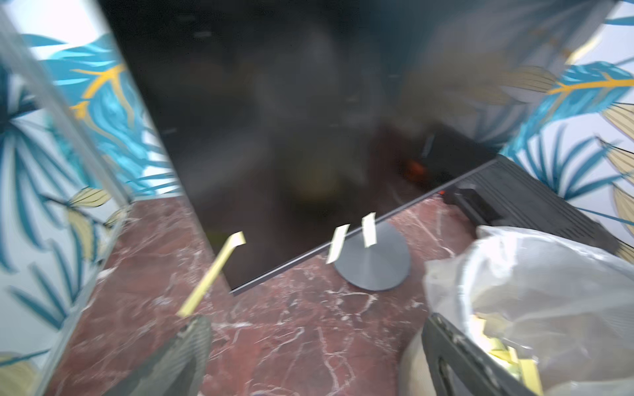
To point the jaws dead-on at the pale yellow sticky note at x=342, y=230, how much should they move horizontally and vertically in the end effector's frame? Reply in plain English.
Aligning the claw with the pale yellow sticky note at x=342, y=230 in the gripper frame takes 0.039 m to the right and 0.104 m down.

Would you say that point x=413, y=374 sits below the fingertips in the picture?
Yes.

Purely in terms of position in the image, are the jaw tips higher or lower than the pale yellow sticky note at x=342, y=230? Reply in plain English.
In the image, the jaw tips appear lower than the pale yellow sticky note at x=342, y=230.

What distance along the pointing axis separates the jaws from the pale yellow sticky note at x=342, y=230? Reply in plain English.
0.214 m more.

